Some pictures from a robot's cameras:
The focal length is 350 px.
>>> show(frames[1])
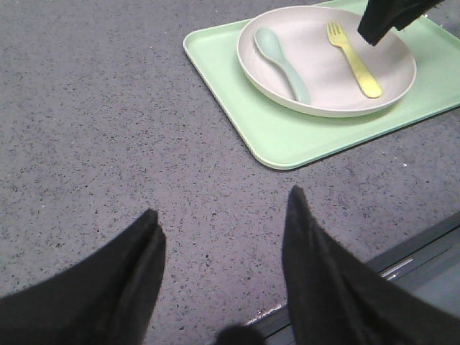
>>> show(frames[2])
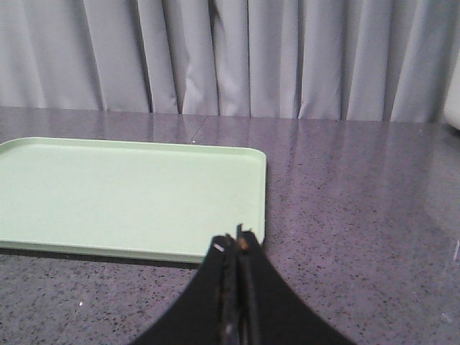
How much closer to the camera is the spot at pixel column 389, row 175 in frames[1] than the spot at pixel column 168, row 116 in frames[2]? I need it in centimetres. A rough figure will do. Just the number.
38
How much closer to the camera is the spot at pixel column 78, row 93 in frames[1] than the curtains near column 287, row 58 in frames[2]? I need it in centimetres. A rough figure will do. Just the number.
27
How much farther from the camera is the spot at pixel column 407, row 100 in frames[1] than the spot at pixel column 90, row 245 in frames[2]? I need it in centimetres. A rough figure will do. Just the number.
15
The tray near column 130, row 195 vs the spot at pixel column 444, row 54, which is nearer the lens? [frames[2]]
tray near column 130, row 195
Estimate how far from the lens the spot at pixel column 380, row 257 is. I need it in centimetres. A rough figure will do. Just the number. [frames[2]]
29
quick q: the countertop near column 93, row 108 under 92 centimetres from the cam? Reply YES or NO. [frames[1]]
YES
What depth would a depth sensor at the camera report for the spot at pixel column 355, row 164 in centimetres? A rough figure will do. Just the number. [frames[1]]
37
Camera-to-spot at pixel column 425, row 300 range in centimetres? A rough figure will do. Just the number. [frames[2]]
25
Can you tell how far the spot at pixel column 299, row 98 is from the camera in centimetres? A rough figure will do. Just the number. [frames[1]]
41
